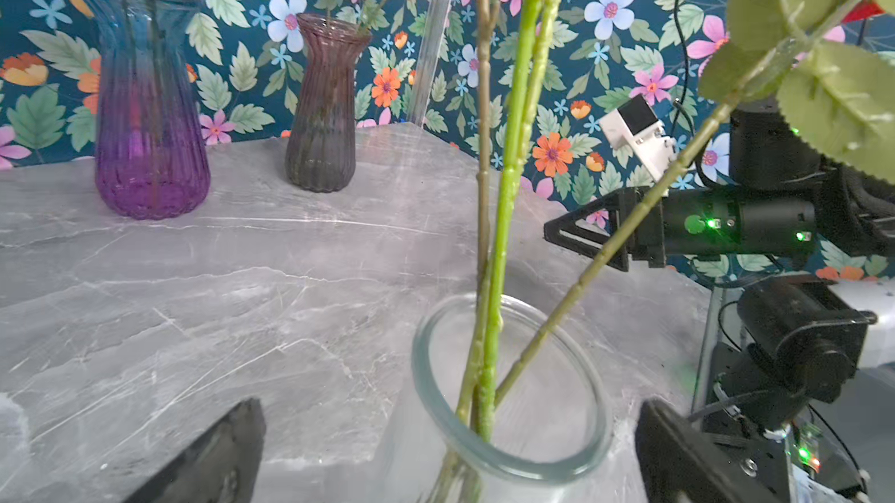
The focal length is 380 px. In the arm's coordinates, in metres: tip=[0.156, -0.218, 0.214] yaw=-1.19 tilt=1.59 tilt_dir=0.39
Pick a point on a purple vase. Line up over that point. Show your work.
Purple vase: pixel (150, 107)
Spot straight below the gripper: (441, 449)
Error right in the image ~ -0.292 m
Error up in the image ~ 0.326 m
Image right, in the arm's axes = (cos(yaw), sin(yaw)) = (cos(-1.19), sin(-1.19)) = (0.372, -0.928)
Image up, in the arm's axes = (-sin(yaw), cos(yaw)) = (0.928, 0.372)
Move = error right * image right + error up * image up = -0.292 * (0.372, -0.928) + 0.326 * (0.928, 0.372) = (0.194, 0.392) m
Goal = tip + move = (0.156, -0.218) + (0.194, 0.392) = (0.350, 0.174) m
Length of the move = sqrt(0.194**2 + 0.392**2) = 0.437 m
Lined up before the move (within 0.02 m)? 0.437 >= 0.02, so no
